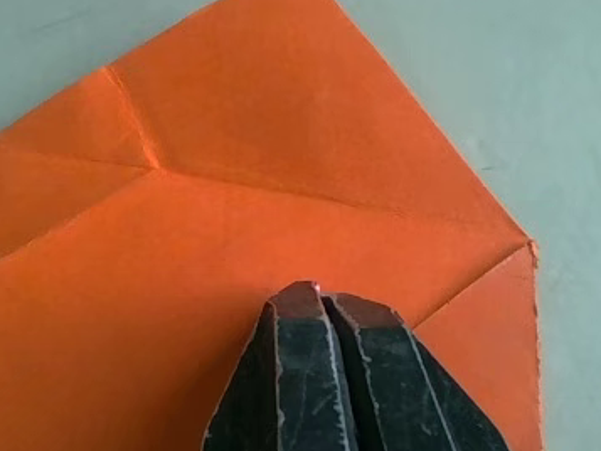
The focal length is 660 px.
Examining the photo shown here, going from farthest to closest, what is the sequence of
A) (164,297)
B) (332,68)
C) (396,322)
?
(332,68)
(164,297)
(396,322)

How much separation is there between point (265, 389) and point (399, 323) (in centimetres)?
2.2

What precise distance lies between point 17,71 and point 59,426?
0.081 meters

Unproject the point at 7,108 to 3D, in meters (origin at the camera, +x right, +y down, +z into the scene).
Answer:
(-0.060, -0.024, 0.133)

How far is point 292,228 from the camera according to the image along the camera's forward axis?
11.4 cm

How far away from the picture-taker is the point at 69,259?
10.6cm

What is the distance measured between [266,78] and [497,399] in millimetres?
71

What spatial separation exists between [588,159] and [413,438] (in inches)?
3.31

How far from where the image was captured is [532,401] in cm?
10.2

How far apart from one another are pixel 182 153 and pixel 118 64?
2.6cm

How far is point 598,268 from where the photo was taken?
116 millimetres

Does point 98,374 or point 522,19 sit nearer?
point 98,374

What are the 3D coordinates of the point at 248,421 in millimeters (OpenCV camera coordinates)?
(-5, 20, 67)

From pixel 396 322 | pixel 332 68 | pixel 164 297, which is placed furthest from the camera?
pixel 332 68

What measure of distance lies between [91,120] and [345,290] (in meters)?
0.057

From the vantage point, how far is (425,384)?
71 millimetres

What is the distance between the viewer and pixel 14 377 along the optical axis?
0.314 feet

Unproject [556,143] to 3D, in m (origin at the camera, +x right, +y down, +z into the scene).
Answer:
(0.049, -0.016, 0.129)

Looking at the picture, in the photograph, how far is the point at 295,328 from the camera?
0.078 metres

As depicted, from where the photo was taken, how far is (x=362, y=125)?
0.408 ft

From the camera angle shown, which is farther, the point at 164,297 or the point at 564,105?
the point at 564,105

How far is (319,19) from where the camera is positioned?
0.454 ft
